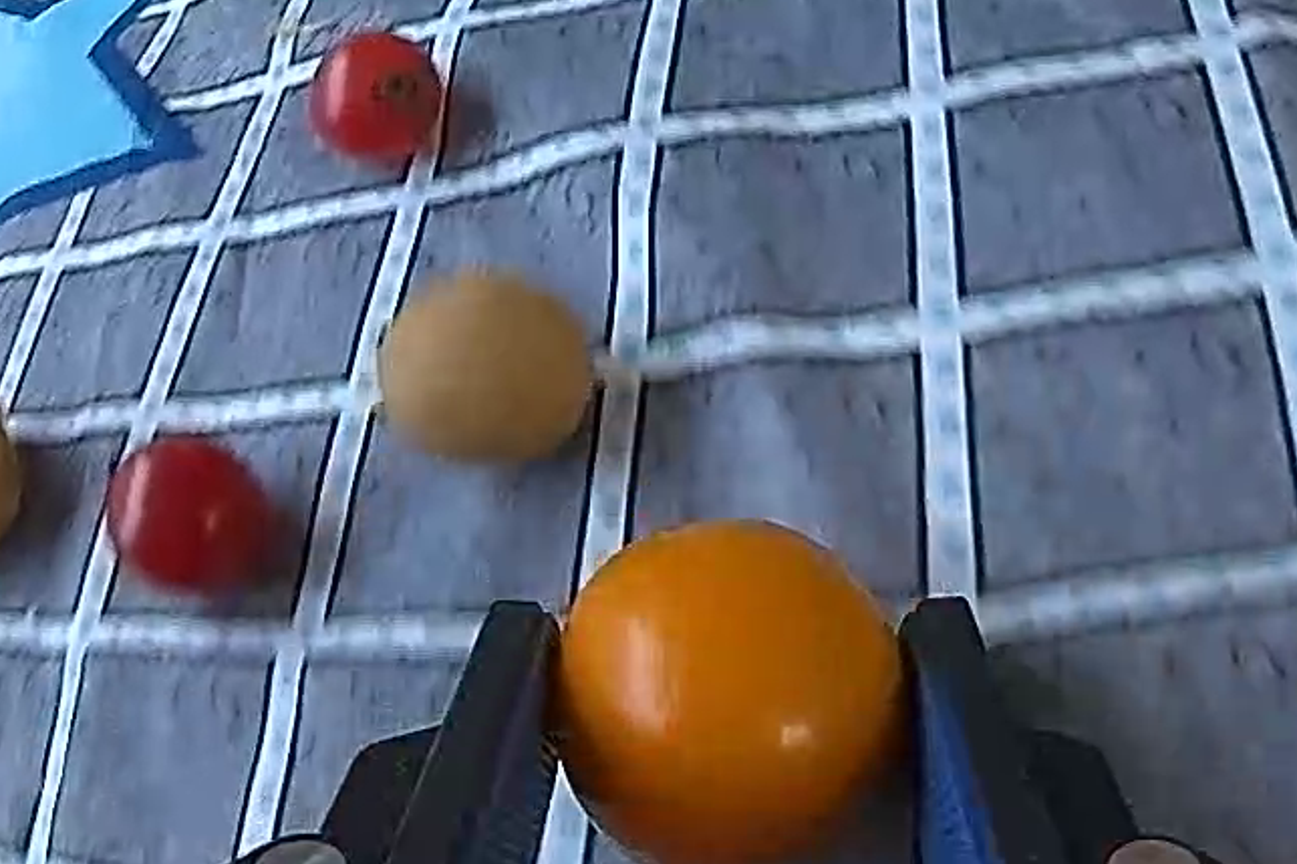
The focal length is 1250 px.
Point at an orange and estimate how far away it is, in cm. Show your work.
Position in the image: (732, 679)
Opposite edges: (596, 822), (847, 571)
Size in the image = sqrt((847 - 596)^2 + (822 - 571)^2) = 355 px
Physical size ≈ 3.2 cm
Depth = focal length * physical size / size in the image = 1250 * 3.2 / 355 = 11.3 cm
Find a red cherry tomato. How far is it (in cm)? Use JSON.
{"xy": [184, 506], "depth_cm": 15.4}
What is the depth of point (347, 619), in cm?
15.5
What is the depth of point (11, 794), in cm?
15.5
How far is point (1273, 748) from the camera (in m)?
0.110
